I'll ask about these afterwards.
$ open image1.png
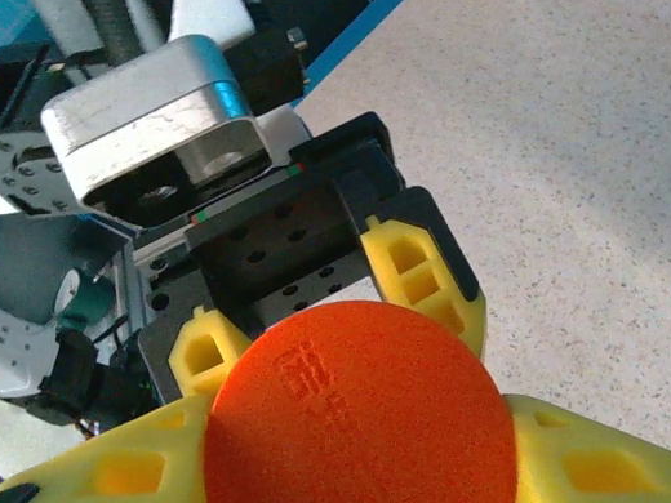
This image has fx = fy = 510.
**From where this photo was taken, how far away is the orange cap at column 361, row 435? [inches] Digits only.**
2.9

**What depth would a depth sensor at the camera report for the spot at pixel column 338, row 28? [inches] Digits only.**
29.8

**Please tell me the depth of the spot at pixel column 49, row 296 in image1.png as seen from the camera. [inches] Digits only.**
33.9

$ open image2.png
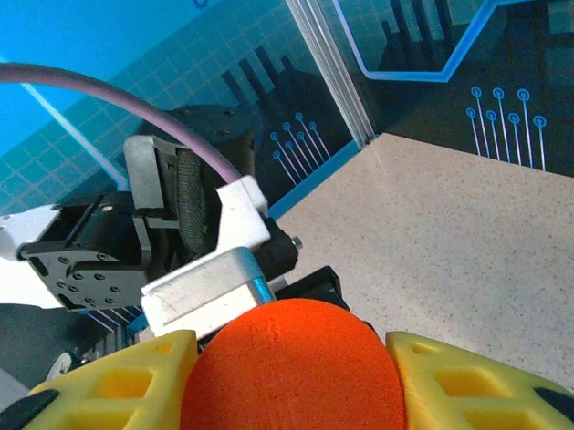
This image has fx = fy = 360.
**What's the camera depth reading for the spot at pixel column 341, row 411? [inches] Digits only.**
2.8

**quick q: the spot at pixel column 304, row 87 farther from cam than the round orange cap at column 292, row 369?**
yes

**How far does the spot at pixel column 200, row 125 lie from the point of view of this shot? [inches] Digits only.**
8.0

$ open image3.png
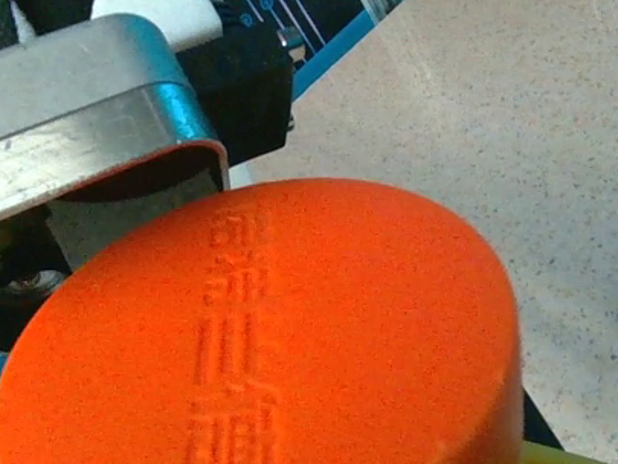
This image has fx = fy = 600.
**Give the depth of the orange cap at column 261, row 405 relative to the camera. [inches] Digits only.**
2.1

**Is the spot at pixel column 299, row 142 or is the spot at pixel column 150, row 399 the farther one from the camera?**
spot at pixel column 299, row 142

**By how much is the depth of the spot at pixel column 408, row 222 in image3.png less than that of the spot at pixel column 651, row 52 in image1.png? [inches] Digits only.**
13.6

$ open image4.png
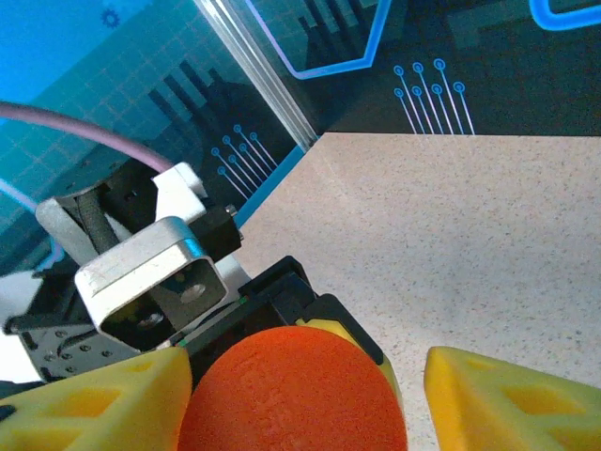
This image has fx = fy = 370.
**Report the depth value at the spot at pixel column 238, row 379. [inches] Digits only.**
3.4

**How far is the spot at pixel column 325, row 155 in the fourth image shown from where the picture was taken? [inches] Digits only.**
31.0

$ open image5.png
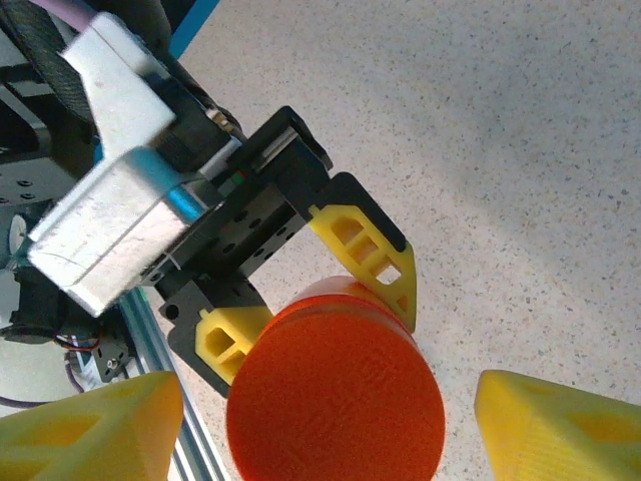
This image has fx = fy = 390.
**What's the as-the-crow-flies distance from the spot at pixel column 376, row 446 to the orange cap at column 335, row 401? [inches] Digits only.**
0.5

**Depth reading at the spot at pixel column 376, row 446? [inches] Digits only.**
3.3

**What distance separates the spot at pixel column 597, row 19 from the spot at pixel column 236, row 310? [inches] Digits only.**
14.9

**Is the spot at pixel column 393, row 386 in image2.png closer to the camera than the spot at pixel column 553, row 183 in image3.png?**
yes

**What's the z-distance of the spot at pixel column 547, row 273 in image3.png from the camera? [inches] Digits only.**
15.0

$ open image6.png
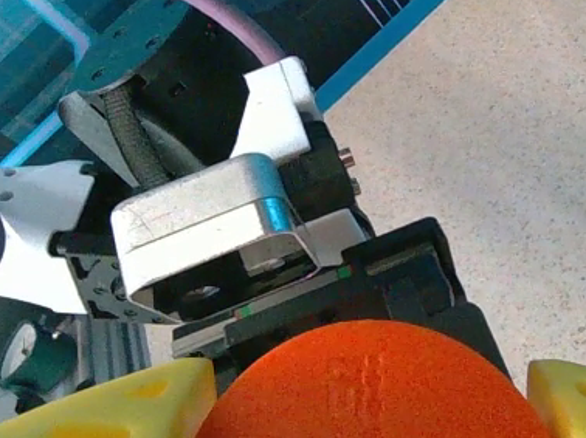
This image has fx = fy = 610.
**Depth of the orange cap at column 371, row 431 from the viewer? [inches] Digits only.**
2.9

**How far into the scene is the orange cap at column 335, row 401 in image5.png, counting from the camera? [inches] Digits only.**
3.3

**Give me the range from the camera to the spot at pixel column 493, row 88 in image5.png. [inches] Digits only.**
14.1

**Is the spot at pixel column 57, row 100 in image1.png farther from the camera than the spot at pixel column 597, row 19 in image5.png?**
no

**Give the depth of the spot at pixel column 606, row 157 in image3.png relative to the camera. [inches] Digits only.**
16.5

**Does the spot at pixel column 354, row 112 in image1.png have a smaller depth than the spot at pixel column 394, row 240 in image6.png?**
no

